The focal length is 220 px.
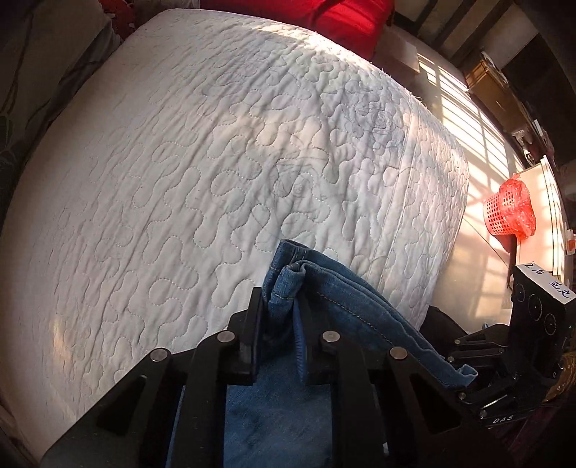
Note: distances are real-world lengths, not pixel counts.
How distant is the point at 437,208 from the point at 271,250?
0.266 metres

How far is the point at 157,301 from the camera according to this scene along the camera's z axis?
7.78 inches

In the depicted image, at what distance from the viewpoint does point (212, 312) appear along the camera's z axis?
0.208 meters

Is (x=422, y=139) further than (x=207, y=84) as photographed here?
Yes

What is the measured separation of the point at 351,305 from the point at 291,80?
29.9 cm

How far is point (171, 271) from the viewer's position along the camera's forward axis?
0.677ft

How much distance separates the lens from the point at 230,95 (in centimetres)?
24.0

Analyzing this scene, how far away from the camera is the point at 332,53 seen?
0.283 m

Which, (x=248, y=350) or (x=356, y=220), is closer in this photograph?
(x=248, y=350)

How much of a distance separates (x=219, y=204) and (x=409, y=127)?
32.2 centimetres

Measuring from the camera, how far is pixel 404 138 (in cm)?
28.2

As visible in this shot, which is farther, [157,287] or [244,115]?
[244,115]

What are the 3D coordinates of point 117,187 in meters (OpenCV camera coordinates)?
(-0.190, -0.058, 0.205)

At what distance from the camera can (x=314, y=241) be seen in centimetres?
23.4

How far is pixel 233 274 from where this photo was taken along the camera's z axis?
21.8 centimetres

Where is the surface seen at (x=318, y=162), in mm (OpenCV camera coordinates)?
(45, -87, 247)

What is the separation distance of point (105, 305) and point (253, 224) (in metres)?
0.197

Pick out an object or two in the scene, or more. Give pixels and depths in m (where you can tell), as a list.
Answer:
- white quilted bed (215, 143): 0.230 m
- red basket (504, 212)
